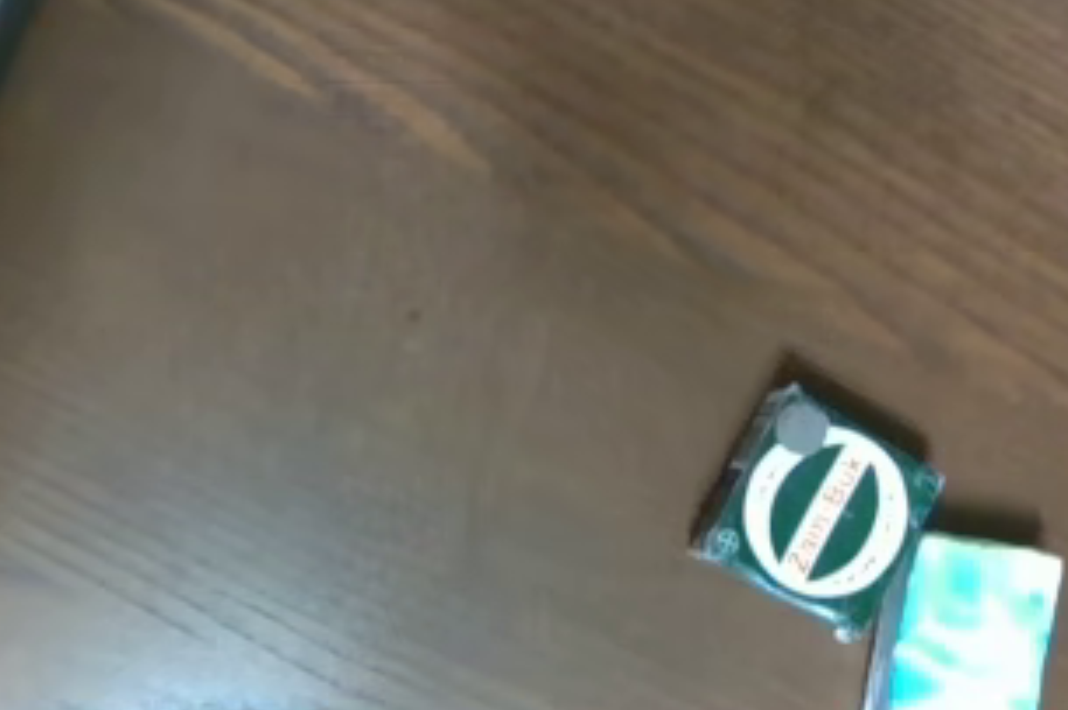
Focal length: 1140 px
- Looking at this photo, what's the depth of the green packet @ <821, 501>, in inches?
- 14.9 in.
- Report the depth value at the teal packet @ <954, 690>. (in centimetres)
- 37.7 cm.
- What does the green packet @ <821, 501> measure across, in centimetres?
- 6.6 cm.
